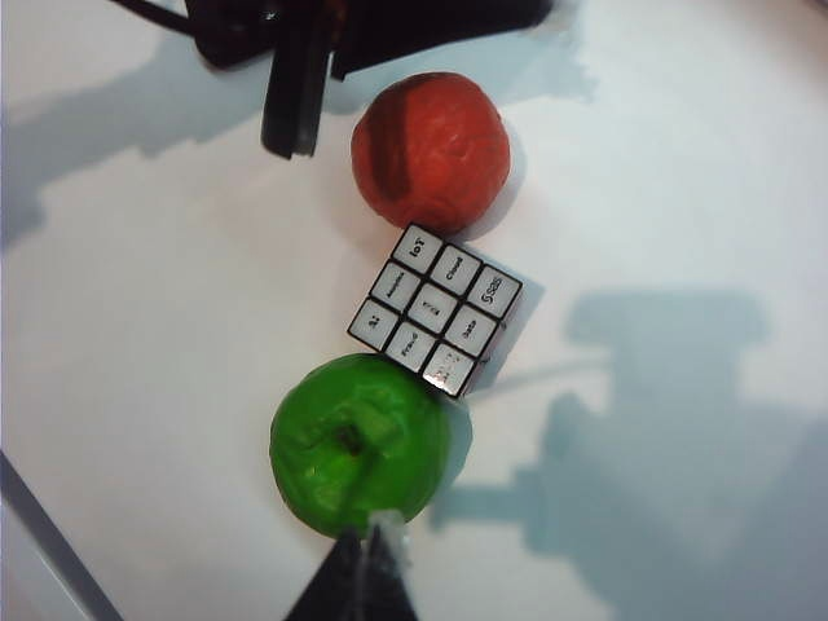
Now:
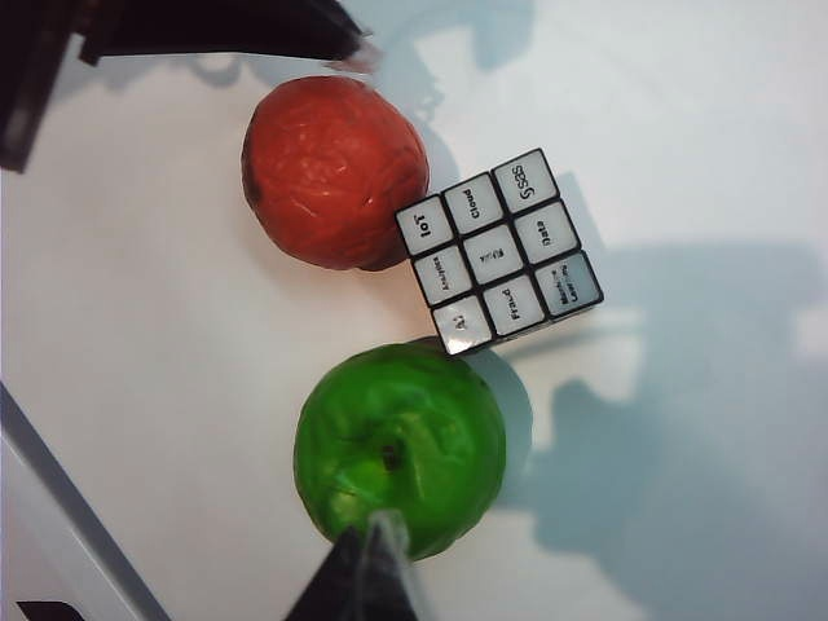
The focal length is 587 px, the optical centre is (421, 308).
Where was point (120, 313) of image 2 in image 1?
[113, 359]
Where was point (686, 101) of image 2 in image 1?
[593, 188]
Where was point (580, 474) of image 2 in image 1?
[514, 494]
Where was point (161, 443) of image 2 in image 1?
[147, 476]
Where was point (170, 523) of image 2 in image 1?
[153, 549]
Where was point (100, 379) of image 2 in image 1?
[91, 419]
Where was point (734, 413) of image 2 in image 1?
[636, 440]
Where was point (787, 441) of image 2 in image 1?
[679, 463]
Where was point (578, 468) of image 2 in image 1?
[513, 489]
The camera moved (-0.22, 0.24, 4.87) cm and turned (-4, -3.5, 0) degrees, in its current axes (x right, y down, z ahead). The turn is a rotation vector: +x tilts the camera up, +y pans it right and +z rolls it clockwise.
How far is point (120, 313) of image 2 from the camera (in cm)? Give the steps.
In image 1: (113, 359)
Lens distortion: small
With the camera's turn undone = (113, 359) rotated by (4, 3.5, 0) degrees = (158, 317)
Parallax in x = 158 − 120 = 38 px
Pixels from centre = 158 − 421 = -263 px
Depth = (focal length × move right − pixels from centre × move ahead) / parallax = (587 × (-0.22) − (-263) × 4.87) / 38 = (-129.14 − (-1280.81)) / 38 = 1151.67 / 38 = 30.3 cm
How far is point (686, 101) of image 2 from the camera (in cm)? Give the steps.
In image 1: (593, 188)
Lens distortion: small
With the camera's turn undone = (593, 188) rotated by (4, 3.5, 0) degrees = (636, 142)
Parallax in x = 636 − 686 = -50 px
Pixels from centre = 636 − 421 = 215 px
Depth = (focal length × move right − pixels from centre × move ahead) / parallax = (587 × (-0.22) − 215 × 4.87) / (-50) = (-129.14 − 1047.05) / (-50) = -1176.19 / (-50) = 23.5 cm
